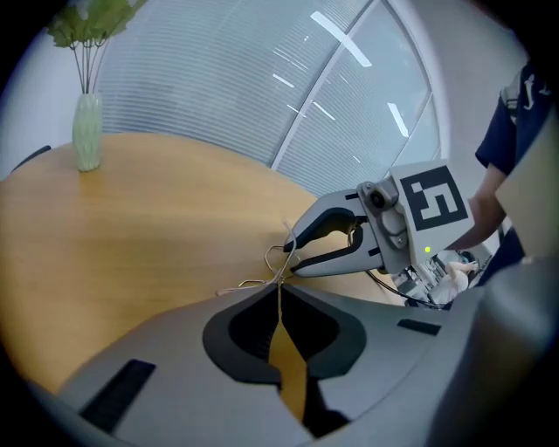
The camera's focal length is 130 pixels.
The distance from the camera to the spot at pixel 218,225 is 17.9 cm.
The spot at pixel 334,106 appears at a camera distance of 57.6 cm.
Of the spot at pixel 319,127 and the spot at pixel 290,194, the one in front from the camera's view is the spot at pixel 290,194.
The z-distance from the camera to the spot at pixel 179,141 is 37.2 cm.
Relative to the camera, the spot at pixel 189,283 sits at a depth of 10.3 cm.
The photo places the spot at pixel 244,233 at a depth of 19.1 cm.
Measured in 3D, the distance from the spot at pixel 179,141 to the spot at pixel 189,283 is 52.4 cm.
